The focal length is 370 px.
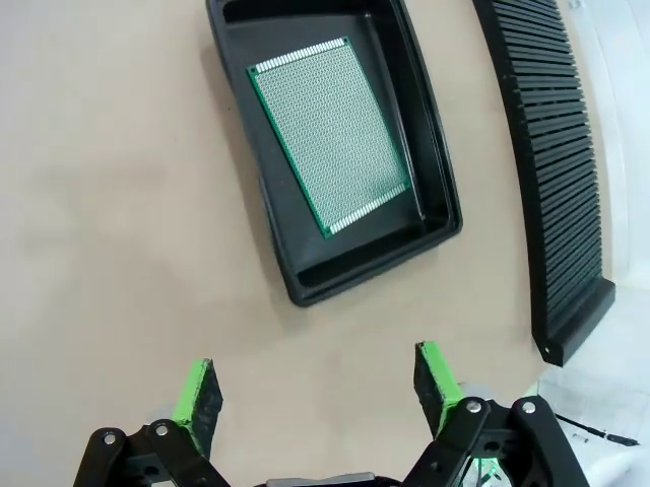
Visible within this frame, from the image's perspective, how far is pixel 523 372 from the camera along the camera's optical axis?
37.7 cm

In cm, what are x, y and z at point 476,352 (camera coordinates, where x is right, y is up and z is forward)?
(14.8, -10.1, 32.7)

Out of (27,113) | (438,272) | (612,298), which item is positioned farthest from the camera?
(612,298)

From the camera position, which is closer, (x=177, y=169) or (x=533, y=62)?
(x=177, y=169)

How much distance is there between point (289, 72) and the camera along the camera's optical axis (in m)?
0.214

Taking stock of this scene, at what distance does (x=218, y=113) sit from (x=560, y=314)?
1.336 feet

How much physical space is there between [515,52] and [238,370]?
0.370m

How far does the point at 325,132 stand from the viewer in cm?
23.0

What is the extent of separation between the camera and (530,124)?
30.5 centimetres

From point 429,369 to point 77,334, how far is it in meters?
0.184

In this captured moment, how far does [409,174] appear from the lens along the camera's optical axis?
26.2 cm

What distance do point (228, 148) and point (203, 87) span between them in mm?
40

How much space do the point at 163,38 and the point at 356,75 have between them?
0.431ft

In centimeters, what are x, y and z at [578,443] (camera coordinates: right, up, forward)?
(44.8, -34.5, 47.0)

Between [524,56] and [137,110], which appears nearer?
[137,110]

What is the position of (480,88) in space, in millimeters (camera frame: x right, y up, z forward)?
(145, 148, 297)

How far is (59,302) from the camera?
6.52 inches

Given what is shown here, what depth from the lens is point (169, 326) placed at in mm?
197

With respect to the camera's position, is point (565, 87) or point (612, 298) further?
point (612, 298)

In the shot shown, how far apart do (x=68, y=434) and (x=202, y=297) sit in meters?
0.131

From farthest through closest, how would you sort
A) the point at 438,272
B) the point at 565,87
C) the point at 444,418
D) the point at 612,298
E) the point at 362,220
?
the point at 612,298 → the point at 565,87 → the point at 438,272 → the point at 362,220 → the point at 444,418

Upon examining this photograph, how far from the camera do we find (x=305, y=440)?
0.812ft

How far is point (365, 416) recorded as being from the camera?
0.271 m
